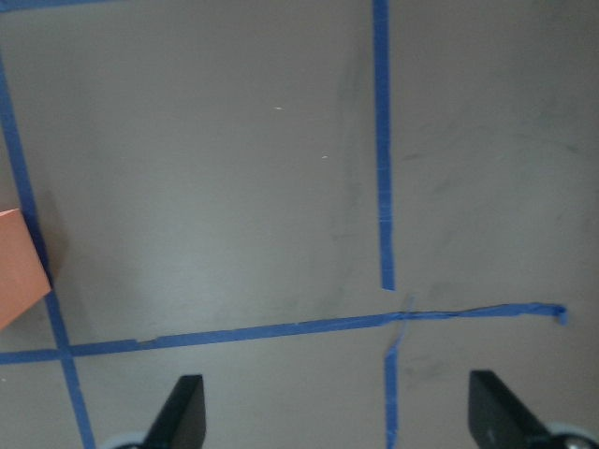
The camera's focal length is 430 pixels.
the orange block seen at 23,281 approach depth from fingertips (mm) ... 122
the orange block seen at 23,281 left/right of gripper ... left
